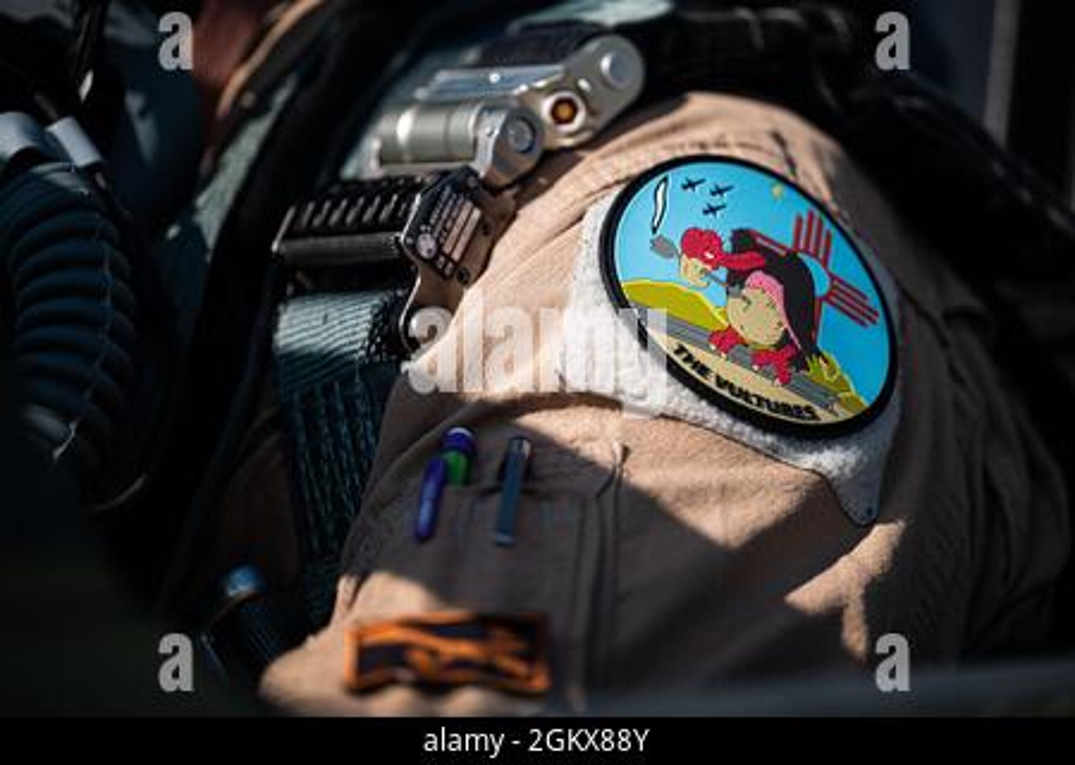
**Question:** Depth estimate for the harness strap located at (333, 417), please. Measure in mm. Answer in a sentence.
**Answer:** The range from the camera to the harness strap located at (333, 417) is 811 millimetres.

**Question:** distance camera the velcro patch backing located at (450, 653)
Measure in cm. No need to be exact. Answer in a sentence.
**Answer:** From the lens, the velcro patch backing located at (450, 653) is about 69 centimetres away.

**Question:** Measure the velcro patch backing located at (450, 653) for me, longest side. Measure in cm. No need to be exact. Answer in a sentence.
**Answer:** The estimate for the length of the velcro patch backing located at (450, 653) is 6 centimetres.

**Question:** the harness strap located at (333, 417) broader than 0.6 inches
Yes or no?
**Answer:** Yes

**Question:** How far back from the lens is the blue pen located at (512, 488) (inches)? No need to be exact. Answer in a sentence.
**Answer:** From where the picture was taken, the blue pen located at (512, 488) is about 29 inches away.

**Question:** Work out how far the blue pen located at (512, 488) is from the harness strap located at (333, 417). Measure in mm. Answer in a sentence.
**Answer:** From the blue pen located at (512, 488) to the harness strap located at (333, 417) it is 102 millimetres.

